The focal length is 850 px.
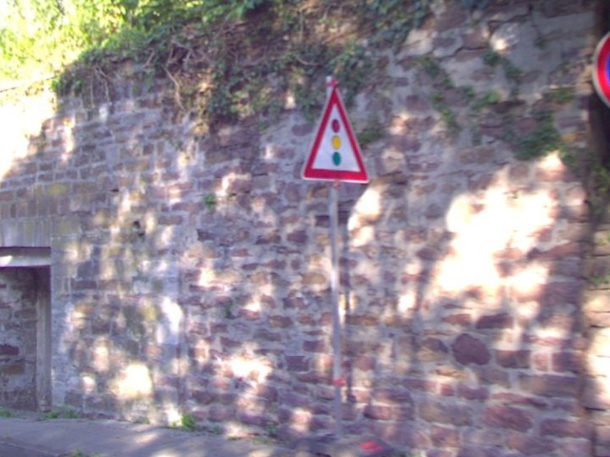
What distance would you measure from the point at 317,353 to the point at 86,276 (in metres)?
3.17

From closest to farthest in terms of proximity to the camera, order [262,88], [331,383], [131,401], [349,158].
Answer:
[349,158]
[331,383]
[262,88]
[131,401]

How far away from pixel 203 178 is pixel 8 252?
3.59 m

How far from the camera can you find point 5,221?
33.1 ft

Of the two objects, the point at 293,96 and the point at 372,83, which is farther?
the point at 293,96

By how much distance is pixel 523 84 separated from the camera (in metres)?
6.32

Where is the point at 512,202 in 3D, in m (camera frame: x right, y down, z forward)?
(1.51, -0.18, 6.31)

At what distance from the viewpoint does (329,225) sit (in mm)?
7240

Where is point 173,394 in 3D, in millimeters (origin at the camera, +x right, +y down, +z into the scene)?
(-1314, 1614, 8313)

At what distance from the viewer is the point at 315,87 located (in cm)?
739

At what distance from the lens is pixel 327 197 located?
7.14 metres

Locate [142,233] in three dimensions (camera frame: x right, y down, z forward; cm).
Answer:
(-167, 5, 858)

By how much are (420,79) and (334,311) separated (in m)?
1.99

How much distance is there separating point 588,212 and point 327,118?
1993 millimetres

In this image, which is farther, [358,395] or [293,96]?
[293,96]

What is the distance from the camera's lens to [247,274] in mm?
7866

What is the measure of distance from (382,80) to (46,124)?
4.55 meters

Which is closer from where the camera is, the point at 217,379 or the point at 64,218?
the point at 217,379

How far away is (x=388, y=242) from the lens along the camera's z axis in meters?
6.90

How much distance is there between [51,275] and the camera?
9.54 meters

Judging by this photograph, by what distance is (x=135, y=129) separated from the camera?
8801 millimetres

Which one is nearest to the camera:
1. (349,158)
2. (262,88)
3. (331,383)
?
(349,158)

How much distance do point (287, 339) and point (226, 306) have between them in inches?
32.2
